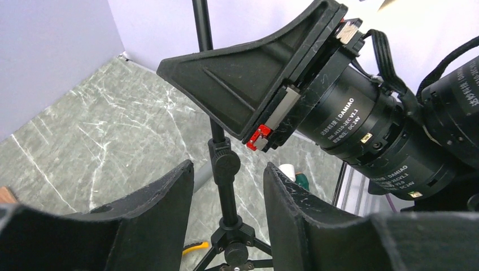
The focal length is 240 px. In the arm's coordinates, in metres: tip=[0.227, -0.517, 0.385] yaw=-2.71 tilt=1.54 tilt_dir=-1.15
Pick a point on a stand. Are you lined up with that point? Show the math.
Stand: at (233, 237)
Going straight down, the gripper lands at: (220, 221)
Gap right in the picture ≈ 0.014 m
Gap up in the picture ≈ -0.013 m
Picture right, in the arm's axes = (cos(yaw), sin(yaw)) = (cos(-2.71), sin(-2.71)) = (-0.908, -0.418)
Picture up, in the arm's axes = (-sin(yaw), cos(yaw)) = (0.418, -0.908)
Move = gap right · picture right + gap up · picture up = 0.014 · (-0.908, -0.418) + (-0.013) · (0.418, -0.908) = (-0.018, 0.006) m
Target = tip + move = (0.227, -0.517) + (-0.018, 0.006) = (0.209, -0.511) m
Length of the move = √((-0.018)² + 0.006²) = 0.019 m
Lined up (within 0.02 m)? 0.019 < 0.02, so yes
